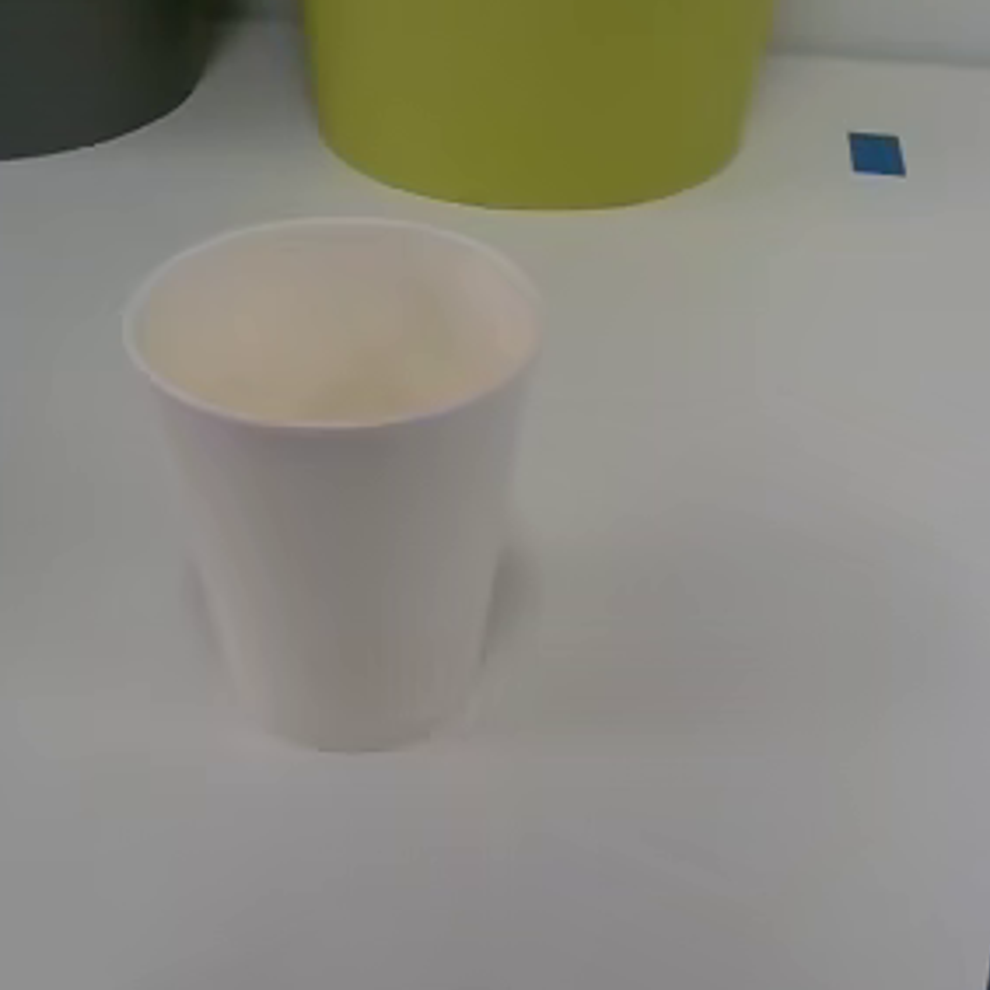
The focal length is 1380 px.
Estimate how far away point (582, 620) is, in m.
0.299
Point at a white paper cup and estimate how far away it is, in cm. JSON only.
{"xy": [344, 449], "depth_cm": 20.9}
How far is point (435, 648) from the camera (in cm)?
25.6
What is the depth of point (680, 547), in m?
0.320
